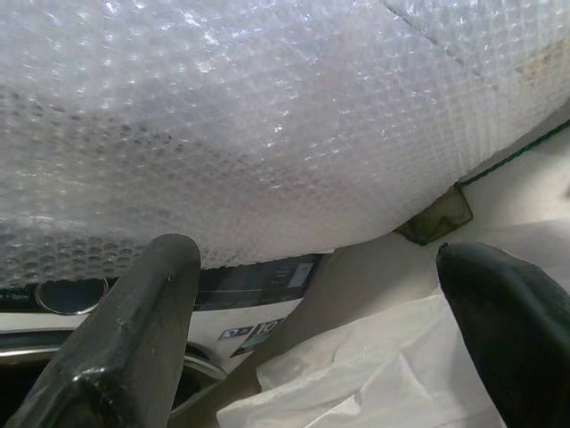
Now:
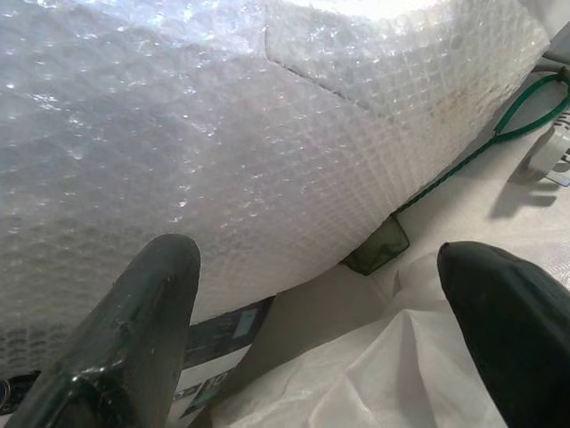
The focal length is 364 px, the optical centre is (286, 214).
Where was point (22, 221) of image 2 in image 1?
[152, 126]
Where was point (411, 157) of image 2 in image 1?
[492, 115]
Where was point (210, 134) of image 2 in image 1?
[311, 63]
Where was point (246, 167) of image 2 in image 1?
[336, 100]
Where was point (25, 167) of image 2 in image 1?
[163, 75]
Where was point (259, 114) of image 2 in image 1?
[357, 48]
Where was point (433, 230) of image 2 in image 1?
[500, 205]
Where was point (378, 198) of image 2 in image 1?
[450, 156]
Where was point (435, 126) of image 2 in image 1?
[522, 82]
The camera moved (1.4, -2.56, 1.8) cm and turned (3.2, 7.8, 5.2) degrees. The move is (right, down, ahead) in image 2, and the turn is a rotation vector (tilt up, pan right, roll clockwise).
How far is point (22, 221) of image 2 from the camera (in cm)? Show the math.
Same point in image 1: (152, 126)
Lens distortion: small
Without the rotation = (152, 126) rotated by (-3.2, -7.8, -5.2) degrees = (87, 158)
Disparity in x = 87 − 22 = 65 px
Pixels from centre = 87 − 286 = -199 px
Depth = (focal length × move right − pixels from centre × move ahead) ÷ disparity = (364 × 1.4 − (-199) × 1.8) ÷ 65 = (509.6 − (-358.2)) ÷ 65 = 867.8 ÷ 65 = 13.4 cm
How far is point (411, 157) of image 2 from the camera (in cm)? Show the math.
Same point in image 1: (492, 115)
Lens distortion: small
Without the rotation = (492, 115) rotated by (-3.2, -7.8, -5.2) degrees = (421, 127)
Disparity in y = 127 − 157 = -30 px
Pixels from centre = 127 − 214 = -87 px
Depth = (focal length × move down − pixels from centre × move ahead) ÷ disparity = (364 × (-2.56) − (-87) × 1.8) ÷ (-30) = (-931.84 − (-156.6)) ÷ (-30) = -775.24 ÷ (-30) = 25.8 cm
